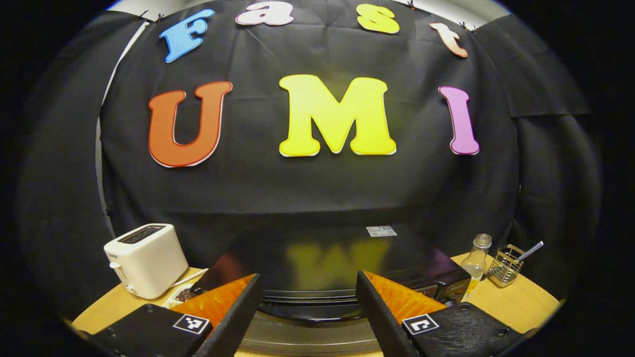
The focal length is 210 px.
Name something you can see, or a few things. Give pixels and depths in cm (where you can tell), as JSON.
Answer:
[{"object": "handle", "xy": [316, 312], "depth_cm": 13.5}, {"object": "wire basket", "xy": [507, 266]}, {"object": "small bottle", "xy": [478, 259]}, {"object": "black electric oven", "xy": [320, 257], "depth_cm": 23.0}, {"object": "white toaster", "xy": [144, 259]}]

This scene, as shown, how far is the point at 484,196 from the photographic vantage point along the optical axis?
1.747 feet

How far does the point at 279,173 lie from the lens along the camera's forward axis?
1.593ft

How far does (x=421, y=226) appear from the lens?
522mm

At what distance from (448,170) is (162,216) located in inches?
34.38

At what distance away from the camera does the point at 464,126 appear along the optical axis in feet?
1.68

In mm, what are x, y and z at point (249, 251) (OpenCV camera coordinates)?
(-93, 113, 246)

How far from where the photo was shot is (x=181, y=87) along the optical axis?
46.1 centimetres

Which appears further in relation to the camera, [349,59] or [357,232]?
[349,59]

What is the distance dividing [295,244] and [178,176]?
0.42 meters

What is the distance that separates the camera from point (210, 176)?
0.47 metres

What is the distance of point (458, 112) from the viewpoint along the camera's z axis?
511mm

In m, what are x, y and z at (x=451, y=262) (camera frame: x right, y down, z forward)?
(0.161, 0.110, 0.181)

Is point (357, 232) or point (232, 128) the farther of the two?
point (232, 128)

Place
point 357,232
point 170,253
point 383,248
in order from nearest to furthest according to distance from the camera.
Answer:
point 383,248
point 357,232
point 170,253

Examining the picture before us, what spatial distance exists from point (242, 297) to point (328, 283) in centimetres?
10.0

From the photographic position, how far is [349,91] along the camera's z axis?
1.674 feet

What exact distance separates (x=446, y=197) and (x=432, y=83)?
1.403 ft
